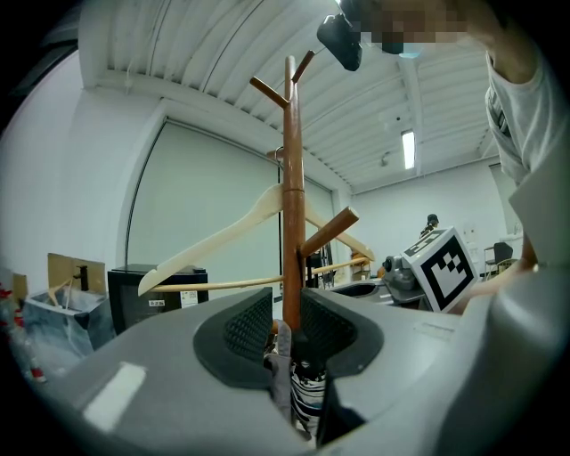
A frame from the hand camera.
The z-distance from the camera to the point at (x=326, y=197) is 3.1 meters.
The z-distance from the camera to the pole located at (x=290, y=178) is 0.2 meters.
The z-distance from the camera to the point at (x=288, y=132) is 0.2 meters.
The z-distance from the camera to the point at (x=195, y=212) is 1.2 meters.
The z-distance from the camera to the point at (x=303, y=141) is 2.0 meters.
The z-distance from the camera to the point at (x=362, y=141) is 1.9 meters.
